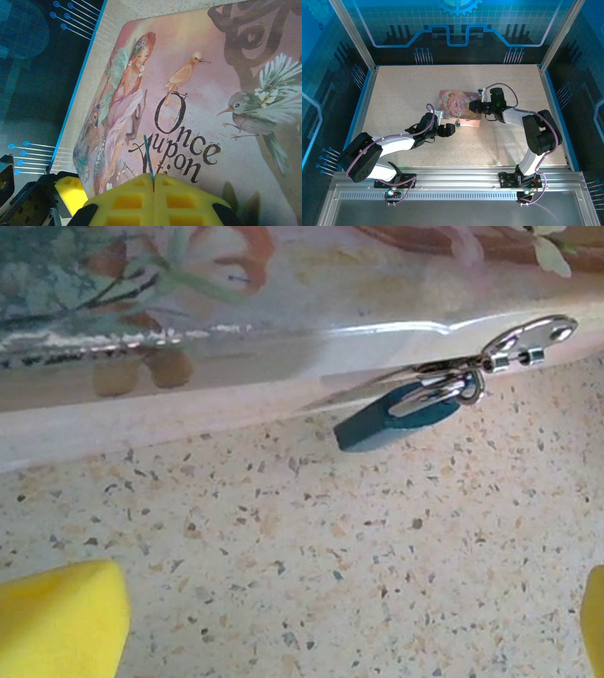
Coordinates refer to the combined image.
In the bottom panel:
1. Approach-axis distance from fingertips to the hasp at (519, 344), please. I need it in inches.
About 1.4 inches.
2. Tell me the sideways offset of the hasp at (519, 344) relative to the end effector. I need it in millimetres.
Right: 31 millimetres.
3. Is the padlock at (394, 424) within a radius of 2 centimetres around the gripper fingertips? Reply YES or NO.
NO.
